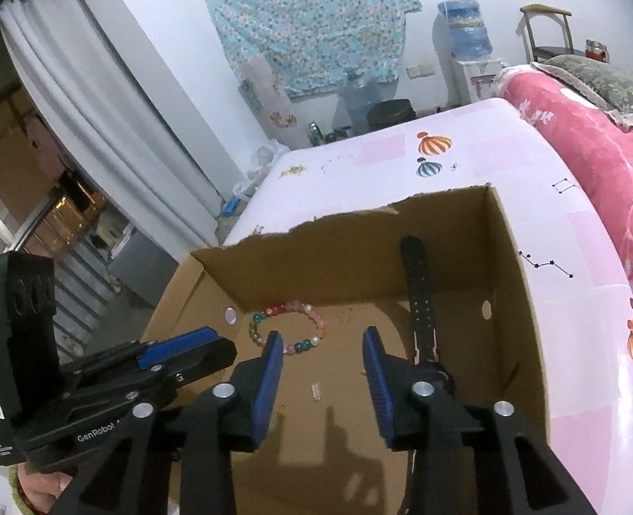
The estimated depth of point x=529, y=359 from the camera is four inches.
From the look of it, point x=298, y=399 is nine inches from the camera.
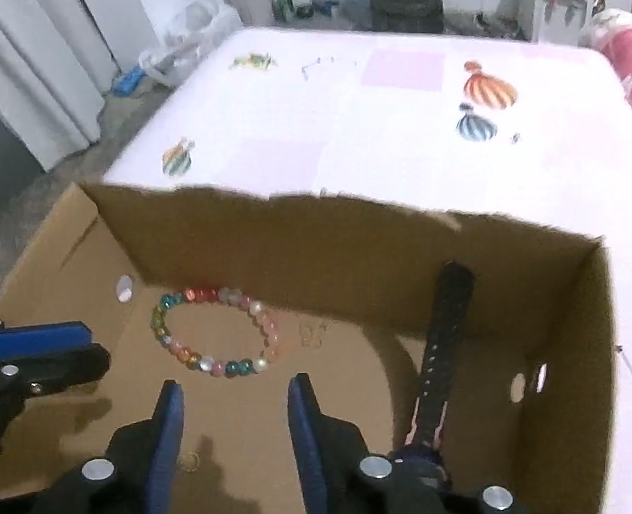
The estimated depth of point x=286, y=191 from the camera is fourteen inches.
From the look of it, point x=164, y=168 is fifteen inches from the camera.
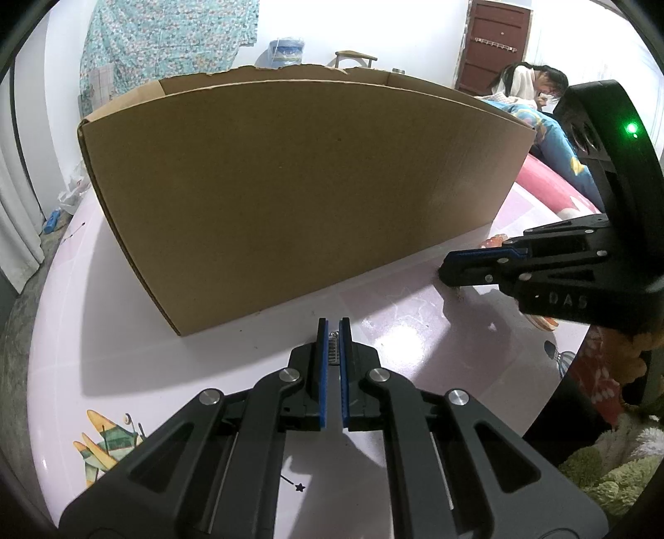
The estimated depth of point x=505, y=373 from the camera is five inches.
From the look of it, point x=318, y=388 is three inches from the camera.
